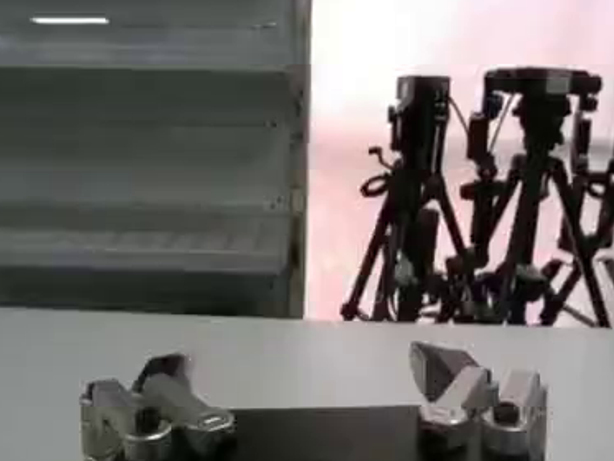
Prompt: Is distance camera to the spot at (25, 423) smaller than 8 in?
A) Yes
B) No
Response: B

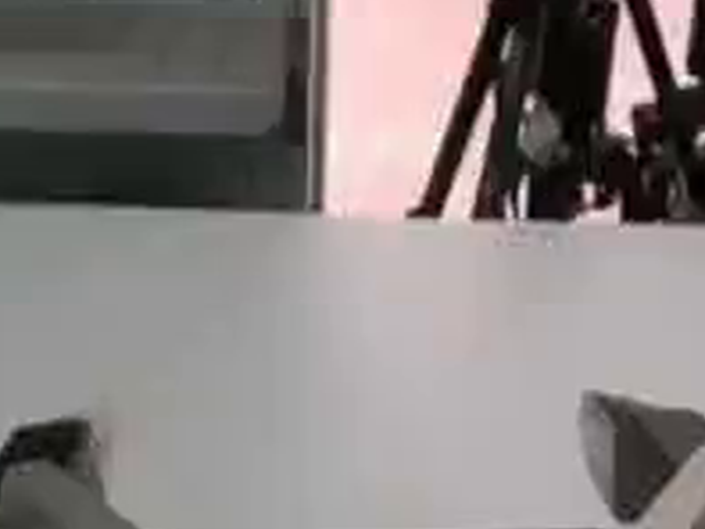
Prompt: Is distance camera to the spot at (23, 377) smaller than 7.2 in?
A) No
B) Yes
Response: A

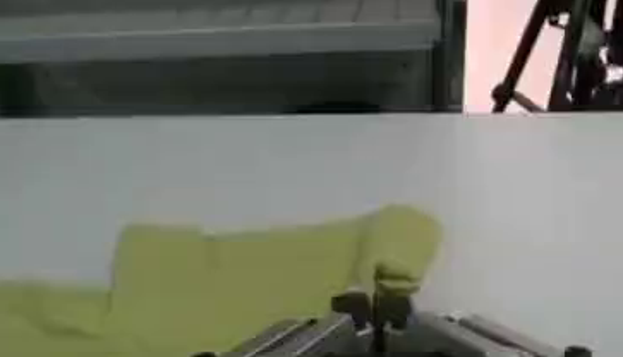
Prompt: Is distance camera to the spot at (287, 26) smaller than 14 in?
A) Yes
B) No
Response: B

